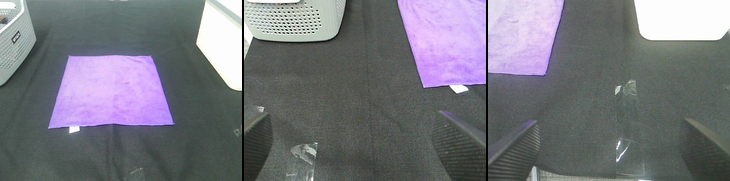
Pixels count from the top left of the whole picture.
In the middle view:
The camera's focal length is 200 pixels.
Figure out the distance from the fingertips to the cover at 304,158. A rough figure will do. 10 inches.
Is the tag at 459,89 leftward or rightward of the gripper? Right.
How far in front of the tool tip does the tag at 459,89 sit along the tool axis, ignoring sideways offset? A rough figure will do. 11 inches.
